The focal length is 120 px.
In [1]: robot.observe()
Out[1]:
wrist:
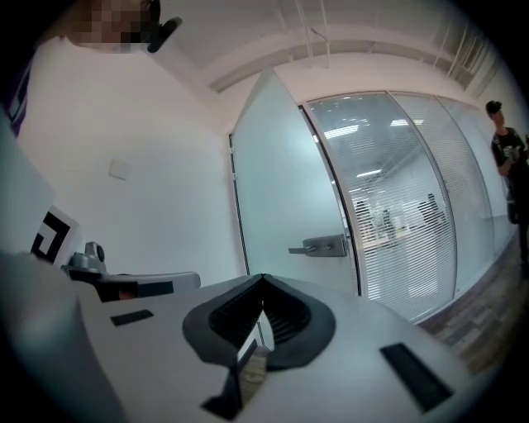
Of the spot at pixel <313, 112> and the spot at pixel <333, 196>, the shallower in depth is the spot at pixel <333, 196>.
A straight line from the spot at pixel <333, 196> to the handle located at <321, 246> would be 7.2 inches long.
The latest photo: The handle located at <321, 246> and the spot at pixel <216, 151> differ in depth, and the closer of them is the handle located at <321, 246>.
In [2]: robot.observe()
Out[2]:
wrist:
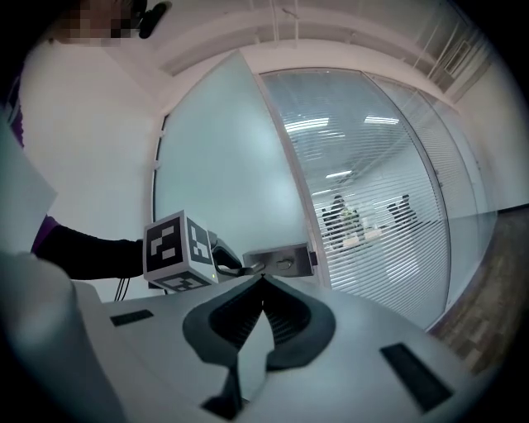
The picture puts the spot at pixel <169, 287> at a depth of 4.8 inches.
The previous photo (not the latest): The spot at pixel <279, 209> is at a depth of 24.9 inches.
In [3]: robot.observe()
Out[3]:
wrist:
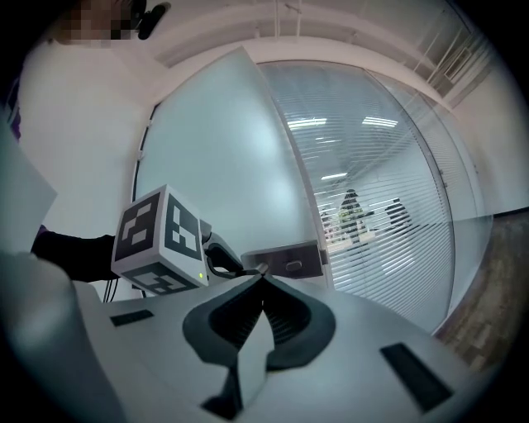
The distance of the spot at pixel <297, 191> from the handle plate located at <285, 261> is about 11.6 inches.
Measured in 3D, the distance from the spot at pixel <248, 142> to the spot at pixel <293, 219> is 15.0 inches.
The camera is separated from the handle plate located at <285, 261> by 9.1 inches.
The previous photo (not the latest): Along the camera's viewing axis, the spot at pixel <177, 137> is 29.1 inches out.
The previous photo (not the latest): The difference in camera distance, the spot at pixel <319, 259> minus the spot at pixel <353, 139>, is -3.0 inches.
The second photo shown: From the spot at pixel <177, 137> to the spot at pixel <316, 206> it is 41.2 inches.
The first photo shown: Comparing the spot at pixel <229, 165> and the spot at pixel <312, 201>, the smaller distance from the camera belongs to the spot at pixel <312, 201>.
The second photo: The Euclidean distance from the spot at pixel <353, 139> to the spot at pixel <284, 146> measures 16.3 inches.
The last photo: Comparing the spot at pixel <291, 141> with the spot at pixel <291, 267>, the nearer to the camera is the spot at pixel <291, 267>.
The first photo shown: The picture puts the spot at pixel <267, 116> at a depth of 26.1 inches.
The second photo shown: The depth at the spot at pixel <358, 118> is 22.5 inches.
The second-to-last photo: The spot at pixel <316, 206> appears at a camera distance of 21.0 inches.
